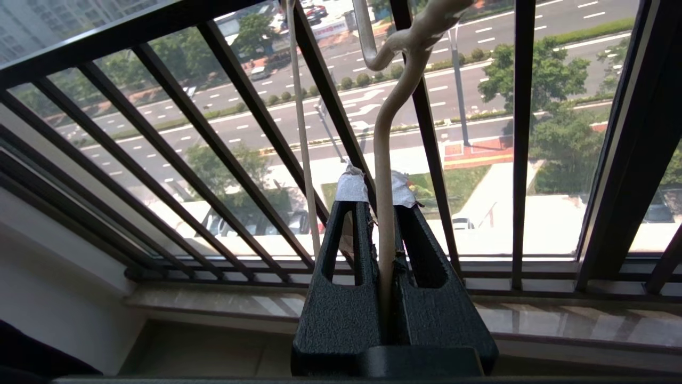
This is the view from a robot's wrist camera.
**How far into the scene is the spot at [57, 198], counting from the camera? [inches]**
Roughly 44.0 inches.

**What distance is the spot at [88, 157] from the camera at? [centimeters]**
The spot at [88, 157] sits about 92.4 centimeters away.

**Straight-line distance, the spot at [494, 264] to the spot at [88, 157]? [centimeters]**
It's about 111.0 centimeters.

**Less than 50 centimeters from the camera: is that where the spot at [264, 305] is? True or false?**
False.

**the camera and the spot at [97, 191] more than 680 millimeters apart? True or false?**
True.

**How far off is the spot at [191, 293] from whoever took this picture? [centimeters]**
About 134.6 centimeters.

